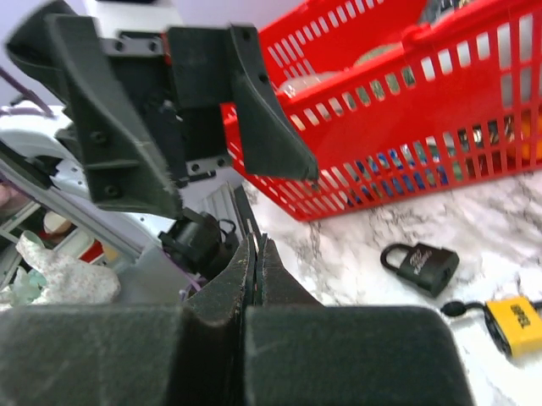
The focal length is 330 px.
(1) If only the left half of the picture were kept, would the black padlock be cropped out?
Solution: Yes.
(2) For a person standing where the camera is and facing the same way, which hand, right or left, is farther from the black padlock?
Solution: Left.
